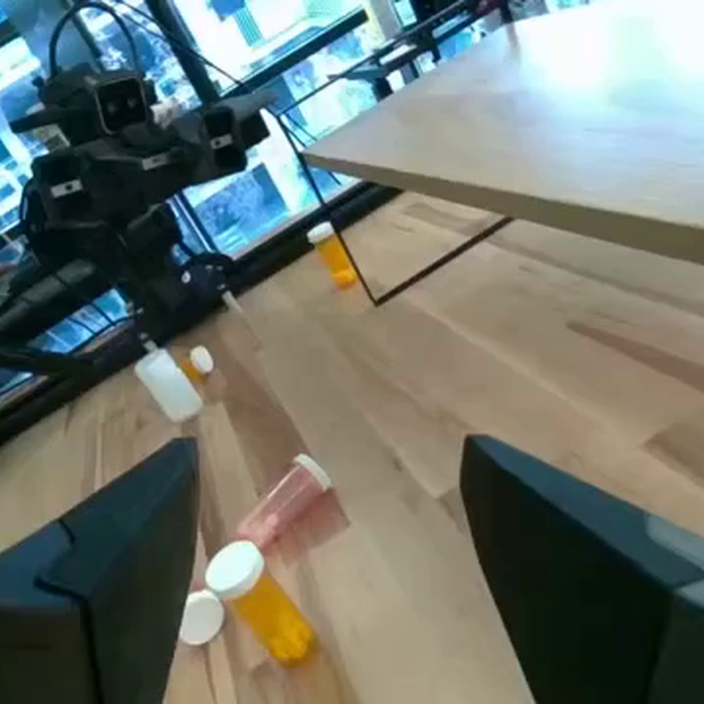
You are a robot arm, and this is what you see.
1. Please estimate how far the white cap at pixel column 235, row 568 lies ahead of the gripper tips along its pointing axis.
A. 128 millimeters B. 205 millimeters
A
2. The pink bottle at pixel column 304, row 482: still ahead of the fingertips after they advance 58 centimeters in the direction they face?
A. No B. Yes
A
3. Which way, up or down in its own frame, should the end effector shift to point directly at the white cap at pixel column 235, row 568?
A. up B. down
B
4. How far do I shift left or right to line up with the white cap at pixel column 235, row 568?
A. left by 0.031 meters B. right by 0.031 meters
A
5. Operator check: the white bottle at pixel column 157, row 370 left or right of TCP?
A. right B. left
B
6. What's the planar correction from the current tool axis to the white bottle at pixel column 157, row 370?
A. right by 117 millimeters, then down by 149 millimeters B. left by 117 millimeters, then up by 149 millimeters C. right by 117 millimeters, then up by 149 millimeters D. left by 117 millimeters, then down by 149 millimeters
D
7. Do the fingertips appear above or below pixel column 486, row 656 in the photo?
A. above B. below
A
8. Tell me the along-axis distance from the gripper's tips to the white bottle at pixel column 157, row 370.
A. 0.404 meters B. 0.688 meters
A
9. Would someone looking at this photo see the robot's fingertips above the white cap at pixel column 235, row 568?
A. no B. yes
B
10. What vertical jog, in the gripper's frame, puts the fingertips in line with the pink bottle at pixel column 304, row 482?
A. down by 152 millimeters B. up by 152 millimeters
A
